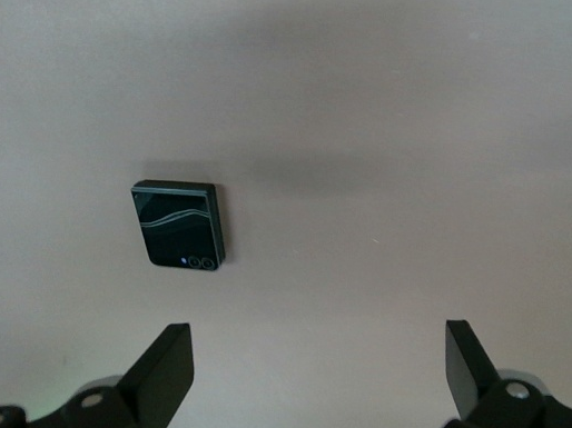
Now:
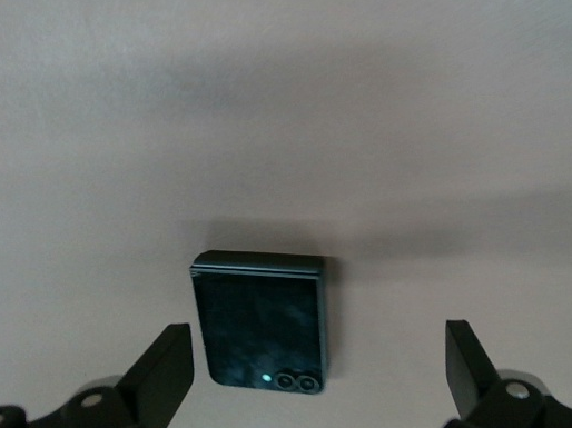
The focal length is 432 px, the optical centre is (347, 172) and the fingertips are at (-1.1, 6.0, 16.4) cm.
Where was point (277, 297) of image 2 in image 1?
[184, 208]
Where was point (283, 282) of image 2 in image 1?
[189, 198]
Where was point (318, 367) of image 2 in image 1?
[213, 252]
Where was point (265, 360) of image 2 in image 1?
[181, 248]
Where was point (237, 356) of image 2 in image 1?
[165, 246]
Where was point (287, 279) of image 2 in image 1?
[191, 196]
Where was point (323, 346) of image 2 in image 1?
[214, 238]
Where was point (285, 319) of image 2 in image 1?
[191, 222]
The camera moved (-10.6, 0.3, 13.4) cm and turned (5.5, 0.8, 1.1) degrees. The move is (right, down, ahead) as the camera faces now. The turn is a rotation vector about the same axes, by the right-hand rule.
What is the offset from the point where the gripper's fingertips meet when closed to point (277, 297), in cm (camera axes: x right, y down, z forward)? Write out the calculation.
Match in image 1: (184, 208)
Lens distortion: small
Without the rotation = (184, 208) rotated by (-5.5, -0.8, -1.1) degrees = (176, 254)
Parallax in x = 176 − 277 = -101 px
Pixels from centre = 176 − 347 = -171 px
Depth = (focal length × move right − pixels from centre × move ahead) / parallax = (432 × (-10.6) − (-171) × 13.4) / (-101) = (-4579.2 − (-2291.4)) / (-101) = -2287.8 / (-101) = 22.7 cm
Right of the camera = (x − centre x) × depth / focal length = (277 − 347) × 22.7 / 432 = -3.7 cm
Down from the camera = (y − centre y) × depth / focal length = (297 − 172) × 22.7 / 432 = 6.6 cm
Offset = (right, down, depth) − fingertips = (-3.7, 6.6, 22.7) − (-1.1, 6.0, 16.4) = (-2.6, 0.6, 6.3) cm
Between the fingers? no
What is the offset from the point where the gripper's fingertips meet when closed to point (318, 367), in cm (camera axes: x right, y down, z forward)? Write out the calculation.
Match in image 1: (213, 252)
Lens distortion: small
Without the rotation = (213, 252) rotated by (-5.5, -0.8, -1.1) degrees = (205, 299)
Parallax in x = 205 − 318 = -113 px
Pixels from centre = 205 − 347 = -142 px
Depth = (focal length × move right − pixels from centre × move ahead) / parallax = (432 × (-10.6) − (-142) × 13.4) / (-113) = (-4579.2 − (-1902.8)) / (-113) = -2676.4 / (-113) = 23.7 cm
Right of the camera = (x − centre x) × depth / focal length = (318 − 347) × 23.7 / 432 = -1.6 cm
Down from the camera = (y − centre y) × depth / focal length = (367 − 172) × 23.7 / 432 = 10.7 cm
Offset = (right, down, depth) − fingertips = (-1.6, 10.7, 23.7) − (-1.1, 6.0, 16.4) = (-0.5, 4.7, 7.3) cm
Between the fingers? no
